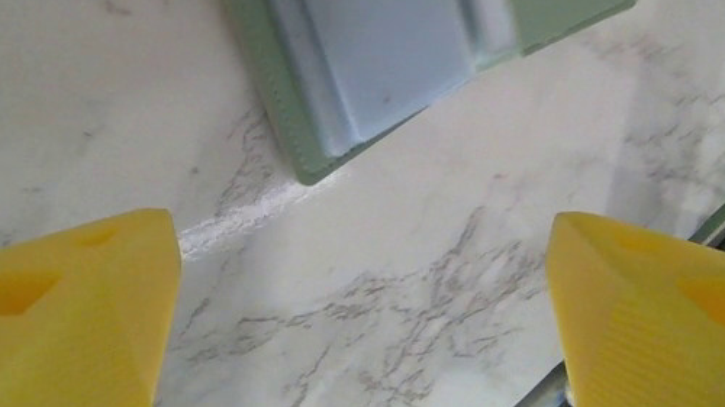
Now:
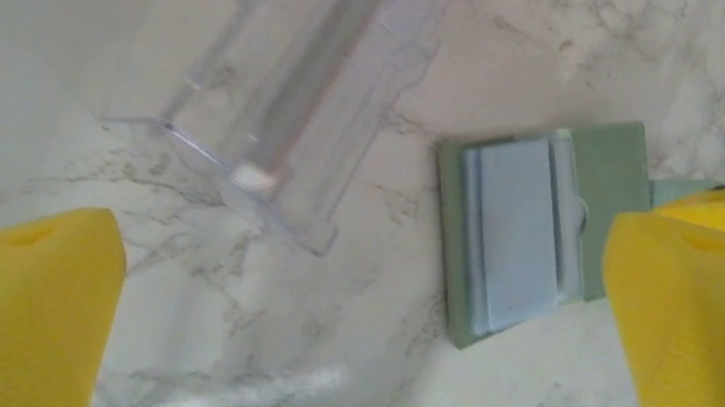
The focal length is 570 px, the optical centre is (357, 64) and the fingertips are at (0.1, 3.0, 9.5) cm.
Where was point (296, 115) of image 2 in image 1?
out of view
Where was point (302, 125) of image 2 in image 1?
out of view
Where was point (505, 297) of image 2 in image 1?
[375, 82]
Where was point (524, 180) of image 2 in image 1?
out of view
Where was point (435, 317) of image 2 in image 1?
[258, 148]
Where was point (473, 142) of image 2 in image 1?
out of view
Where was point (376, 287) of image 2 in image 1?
[113, 135]
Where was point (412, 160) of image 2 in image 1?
out of view
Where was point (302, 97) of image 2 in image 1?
out of view
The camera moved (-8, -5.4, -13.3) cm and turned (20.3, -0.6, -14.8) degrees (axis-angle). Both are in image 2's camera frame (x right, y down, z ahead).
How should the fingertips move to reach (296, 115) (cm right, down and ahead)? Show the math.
In image 1: out of view, so can't triangulate
Estimated depth ≈ 14.9 cm
Right of the camera = (x - centre x) * depth / focal length = (296 - 357) * 14.9 / 570 = -1.6 cm
Down from the camera = (y - centre y) * depth / focal length = (115 - 64) * 14.9 / 570 = 1.3 cm
From the fingertips = (right, down, depth) - fingertips = (-1.6, 1.3, 14.9) - (0.1, 3.0, 9.5) = (-1.7, -1.7, 5.4) cm
Between the fingers? no
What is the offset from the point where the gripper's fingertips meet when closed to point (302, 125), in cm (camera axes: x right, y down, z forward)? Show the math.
In image 1: out of view, so can't triangulate
Estimated depth ≈ 15.1 cm
Right of the camera = (x - centre x) * depth / focal length = (302 - 357) * 15.1 / 570 = -1.5 cm
Down from the camera = (y - centre y) * depth / focal length = (125 - 64) * 15.1 / 570 = 1.6 cm
From the fingertips = (right, down, depth) - fingertips = (-1.5, 1.6, 15.1) - (0.1, 3.0, 9.5) = (-1.6, -1.4, 5.6) cm
Between the fingers? no
